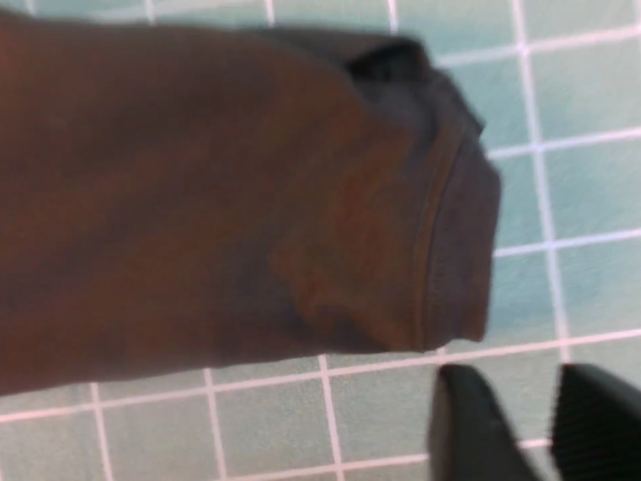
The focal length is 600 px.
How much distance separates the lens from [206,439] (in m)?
0.249

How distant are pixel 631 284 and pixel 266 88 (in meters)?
0.159

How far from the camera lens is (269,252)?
0.232 metres

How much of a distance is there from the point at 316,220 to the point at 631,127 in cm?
12.6

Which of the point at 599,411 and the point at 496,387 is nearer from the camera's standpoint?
the point at 599,411

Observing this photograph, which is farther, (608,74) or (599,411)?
(608,74)

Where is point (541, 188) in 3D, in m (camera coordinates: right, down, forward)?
(0.086, -0.020, 0.240)

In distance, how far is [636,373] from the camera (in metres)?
0.242

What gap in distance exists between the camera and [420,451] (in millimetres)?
247

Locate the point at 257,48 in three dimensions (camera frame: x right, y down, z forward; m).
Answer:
(-0.023, -0.070, 0.221)

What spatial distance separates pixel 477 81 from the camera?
24.0 cm

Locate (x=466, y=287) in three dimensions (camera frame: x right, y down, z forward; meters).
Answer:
(0.051, 0.016, 0.213)

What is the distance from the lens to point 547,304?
0.793 feet

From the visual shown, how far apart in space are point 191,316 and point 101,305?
0.118 feet

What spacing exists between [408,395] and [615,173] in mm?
118

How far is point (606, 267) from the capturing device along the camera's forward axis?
24.0 centimetres

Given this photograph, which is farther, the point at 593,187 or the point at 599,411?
the point at 593,187

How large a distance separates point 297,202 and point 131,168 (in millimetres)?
66

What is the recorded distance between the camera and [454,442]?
0.087m

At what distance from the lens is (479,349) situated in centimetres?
24.4

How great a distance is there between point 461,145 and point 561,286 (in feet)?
0.238
